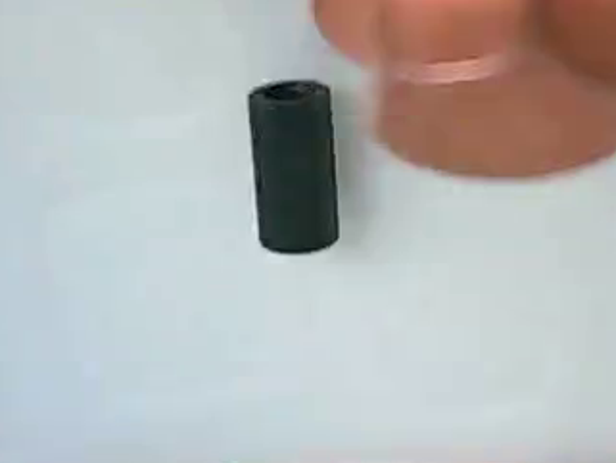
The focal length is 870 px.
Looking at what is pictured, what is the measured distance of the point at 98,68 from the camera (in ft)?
1.246

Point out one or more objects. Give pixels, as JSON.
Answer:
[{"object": "copper bolt", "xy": [499, 43]}]

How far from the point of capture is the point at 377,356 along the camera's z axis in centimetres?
38.9

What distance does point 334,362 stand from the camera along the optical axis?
0.383 metres

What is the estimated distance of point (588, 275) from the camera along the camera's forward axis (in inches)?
16.95

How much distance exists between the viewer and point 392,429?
38.4 cm

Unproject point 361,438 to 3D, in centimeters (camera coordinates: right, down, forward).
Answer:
(2.2, 8.7, 37.9)

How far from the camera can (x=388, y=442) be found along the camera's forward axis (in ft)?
1.254

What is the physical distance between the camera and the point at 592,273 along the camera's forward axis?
0.431 m

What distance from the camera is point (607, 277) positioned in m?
0.430

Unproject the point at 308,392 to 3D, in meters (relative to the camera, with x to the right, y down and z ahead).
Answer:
(0.000, 0.068, 0.375)
